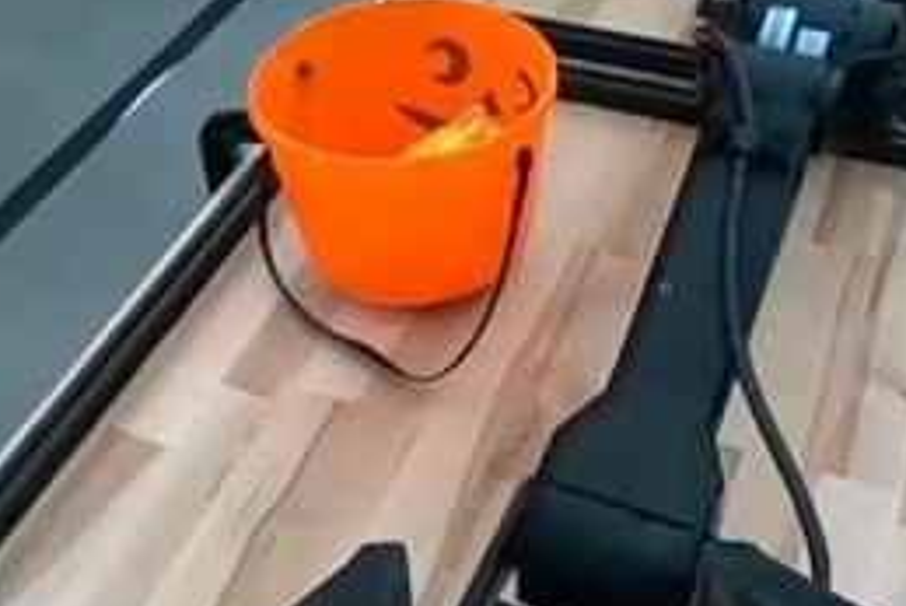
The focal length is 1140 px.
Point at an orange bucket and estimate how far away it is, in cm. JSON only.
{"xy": [393, 64], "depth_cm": 74.7}
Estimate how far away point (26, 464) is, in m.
0.645
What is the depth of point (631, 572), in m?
0.391
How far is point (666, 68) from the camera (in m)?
0.862
